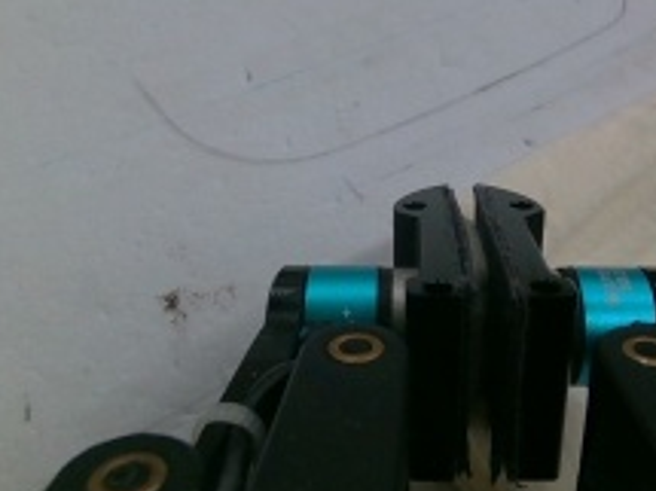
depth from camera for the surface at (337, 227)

133mm.

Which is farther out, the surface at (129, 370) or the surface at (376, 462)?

The surface at (129, 370).

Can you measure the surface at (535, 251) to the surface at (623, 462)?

28mm.

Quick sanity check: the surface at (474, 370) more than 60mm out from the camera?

Yes.

